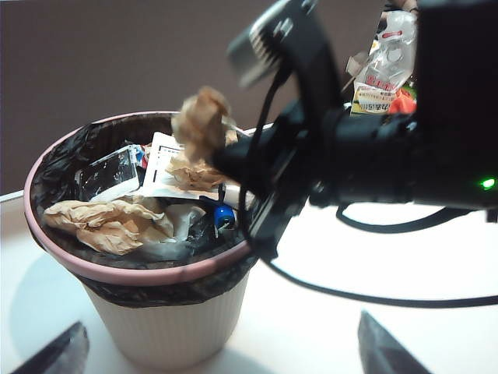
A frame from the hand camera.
**Question:** By how much should the gripper move forward to bring its tips level with the tan paper wad at pixel (202, 121)?
**Answer:** 18.2 cm.

**Question:** My fingers vs the tan paper wad at pixel (202, 121): how far apart, left to right?
**Answer:** Left 3.1 cm.

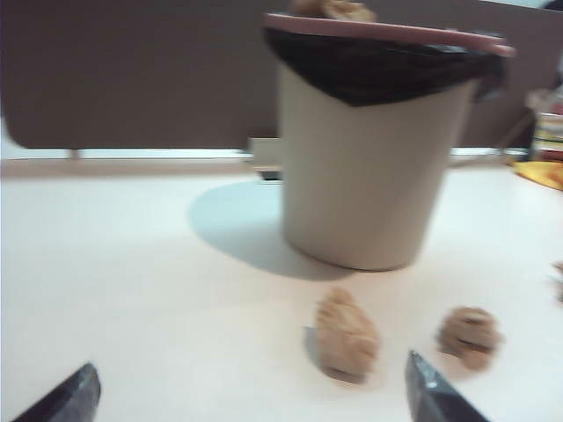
**Question:** By how much should the gripper move forward to bring its tips level with the tan paper wad at pixel (346, 335)?
**Answer:** 16.6 cm.

**Question:** My fingers vs the tan paper wad at pixel (346, 335): how far apart, left to right?
**Answer:** Right 5.3 cm.

